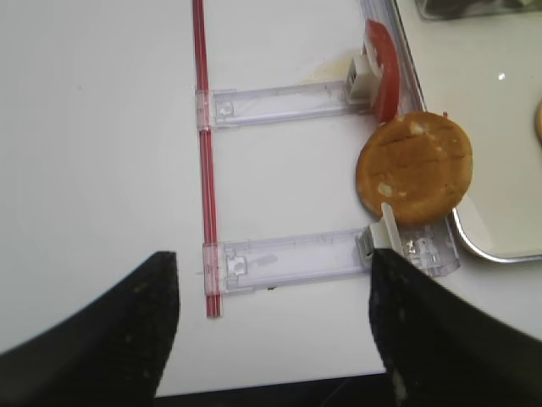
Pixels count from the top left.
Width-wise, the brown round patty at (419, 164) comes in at 8.5 centimetres.
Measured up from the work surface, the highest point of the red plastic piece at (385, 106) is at 6.2 centimetres.
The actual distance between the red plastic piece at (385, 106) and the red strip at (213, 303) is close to 19.8 centimetres.
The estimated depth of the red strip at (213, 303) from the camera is 31.0 centimetres.
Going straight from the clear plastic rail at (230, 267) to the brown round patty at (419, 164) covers 16.1 centimetres.
